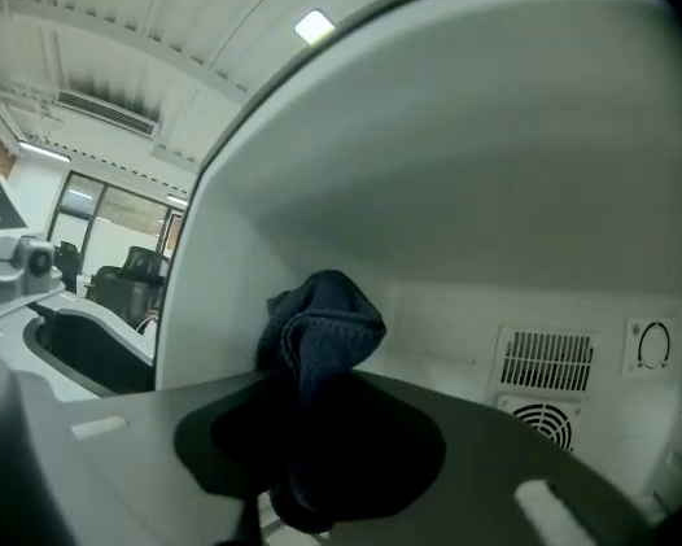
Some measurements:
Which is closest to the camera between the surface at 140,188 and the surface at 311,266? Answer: the surface at 311,266
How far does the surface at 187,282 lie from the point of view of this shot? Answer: 7.1cm
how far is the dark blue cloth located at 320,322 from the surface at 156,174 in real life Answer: 455.1cm
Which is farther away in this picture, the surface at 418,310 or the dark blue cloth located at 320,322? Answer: the surface at 418,310
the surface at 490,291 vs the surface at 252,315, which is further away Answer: the surface at 490,291
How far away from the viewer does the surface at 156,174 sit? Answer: 247.2cm
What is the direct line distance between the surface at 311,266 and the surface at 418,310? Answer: 13.3cm
